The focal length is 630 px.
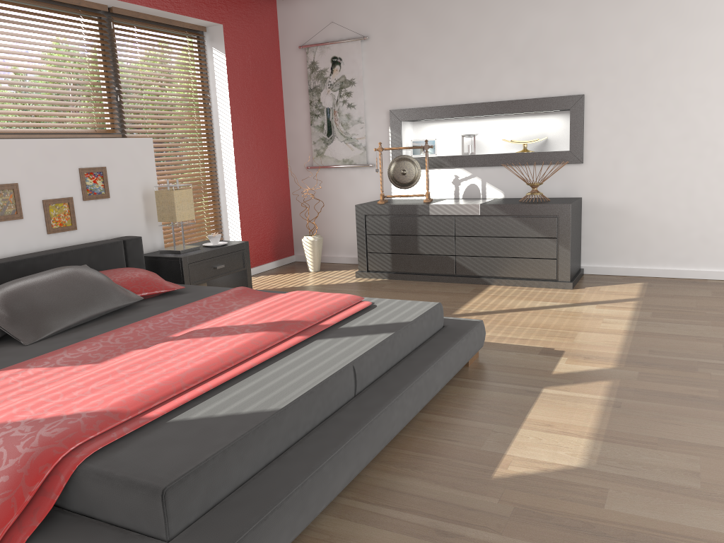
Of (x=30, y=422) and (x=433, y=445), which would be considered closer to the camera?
(x=30, y=422)

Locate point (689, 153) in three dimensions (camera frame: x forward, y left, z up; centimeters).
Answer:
(446, -233, 84)

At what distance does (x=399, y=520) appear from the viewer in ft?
5.89

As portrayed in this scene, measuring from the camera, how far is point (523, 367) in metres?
2.97

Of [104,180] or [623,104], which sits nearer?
[104,180]

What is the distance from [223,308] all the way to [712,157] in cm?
356

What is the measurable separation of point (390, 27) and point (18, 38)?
2832 millimetres

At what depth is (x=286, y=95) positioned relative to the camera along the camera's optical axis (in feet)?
19.3

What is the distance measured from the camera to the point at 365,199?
5.70 m

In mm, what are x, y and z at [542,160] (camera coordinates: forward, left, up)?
(4910, -1415, 872)

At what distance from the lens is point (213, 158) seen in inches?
212

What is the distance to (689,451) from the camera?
2103mm

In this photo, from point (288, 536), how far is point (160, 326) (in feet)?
4.50

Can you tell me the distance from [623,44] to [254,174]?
3116mm

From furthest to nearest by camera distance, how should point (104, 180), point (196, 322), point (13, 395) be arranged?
point (104, 180)
point (196, 322)
point (13, 395)

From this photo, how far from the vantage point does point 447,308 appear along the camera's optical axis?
13.5 feet

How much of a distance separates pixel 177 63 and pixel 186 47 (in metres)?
0.18

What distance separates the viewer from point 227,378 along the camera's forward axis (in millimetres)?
2069

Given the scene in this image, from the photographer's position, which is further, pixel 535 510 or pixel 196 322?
pixel 196 322

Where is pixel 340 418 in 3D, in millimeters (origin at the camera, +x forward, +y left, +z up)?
(2048, 70, -482)

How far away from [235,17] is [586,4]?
2.78 meters

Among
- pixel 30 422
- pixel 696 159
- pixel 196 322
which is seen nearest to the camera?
pixel 30 422

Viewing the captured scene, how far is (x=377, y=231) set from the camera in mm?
5086
